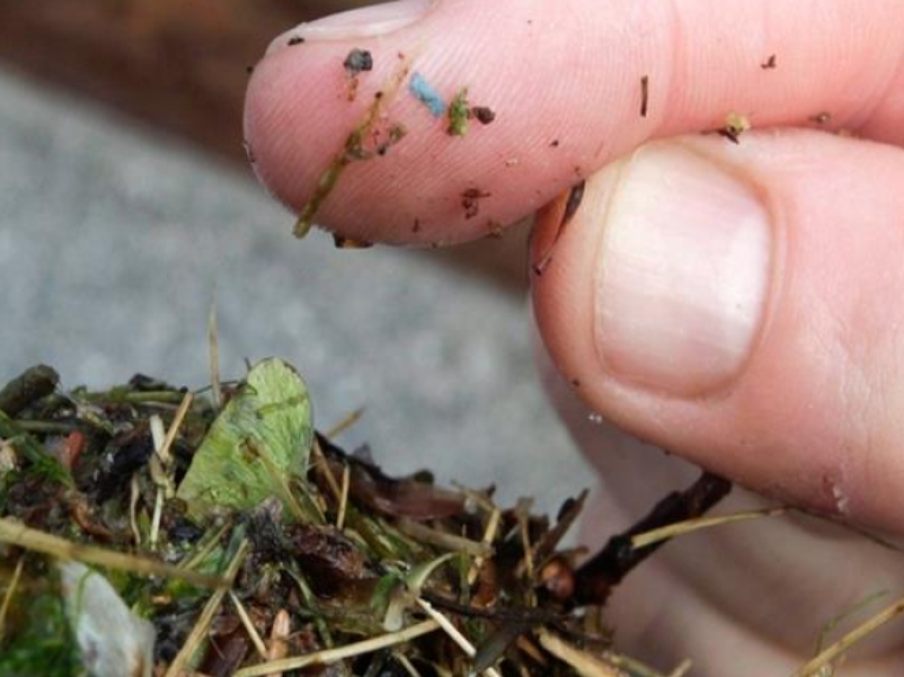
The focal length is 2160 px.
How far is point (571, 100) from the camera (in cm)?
16.8
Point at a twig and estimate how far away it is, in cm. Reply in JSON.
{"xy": [10, 531], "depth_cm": 13.0}
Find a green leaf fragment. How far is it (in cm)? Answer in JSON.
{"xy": [253, 444], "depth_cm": 14.2}
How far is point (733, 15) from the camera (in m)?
0.180
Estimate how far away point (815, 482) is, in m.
0.171
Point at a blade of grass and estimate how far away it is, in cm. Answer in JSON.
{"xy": [11, 433], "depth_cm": 14.4}
